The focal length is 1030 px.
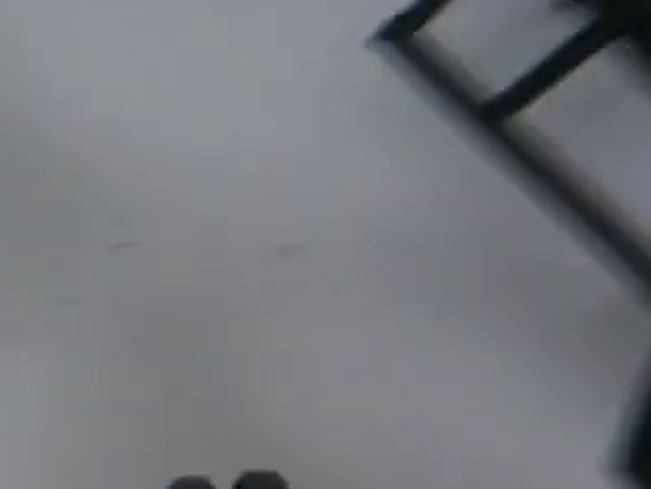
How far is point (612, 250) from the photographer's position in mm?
505

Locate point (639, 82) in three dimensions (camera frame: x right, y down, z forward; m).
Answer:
(0.166, -0.086, 0.579)

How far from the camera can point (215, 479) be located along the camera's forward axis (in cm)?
91.5

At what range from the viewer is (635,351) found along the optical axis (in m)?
0.688

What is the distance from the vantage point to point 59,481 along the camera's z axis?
3.303 feet

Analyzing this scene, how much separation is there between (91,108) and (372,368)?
11.02 inches

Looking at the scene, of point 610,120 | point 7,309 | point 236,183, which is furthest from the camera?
point 7,309

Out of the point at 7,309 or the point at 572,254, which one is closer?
the point at 572,254

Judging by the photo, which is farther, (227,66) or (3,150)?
(3,150)

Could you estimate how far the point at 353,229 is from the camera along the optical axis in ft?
2.309

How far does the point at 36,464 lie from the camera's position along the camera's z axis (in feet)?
3.287

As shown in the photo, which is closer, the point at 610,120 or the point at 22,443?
the point at 610,120

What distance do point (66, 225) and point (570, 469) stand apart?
0.417 m

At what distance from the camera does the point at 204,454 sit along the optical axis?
90.9 cm

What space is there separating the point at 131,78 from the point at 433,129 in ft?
0.671

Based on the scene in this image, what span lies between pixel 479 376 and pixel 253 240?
0.615ft

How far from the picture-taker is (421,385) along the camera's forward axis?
0.769 metres

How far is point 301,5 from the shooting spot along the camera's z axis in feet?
2.019

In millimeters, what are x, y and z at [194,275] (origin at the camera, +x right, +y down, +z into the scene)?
(-99, 24, 778)

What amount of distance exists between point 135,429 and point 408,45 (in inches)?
20.62

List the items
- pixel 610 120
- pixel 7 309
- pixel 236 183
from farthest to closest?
pixel 7 309, pixel 236 183, pixel 610 120

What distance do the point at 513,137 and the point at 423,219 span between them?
0.185 m

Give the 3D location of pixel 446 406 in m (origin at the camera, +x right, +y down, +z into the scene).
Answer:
(0.088, 0.120, 0.774)
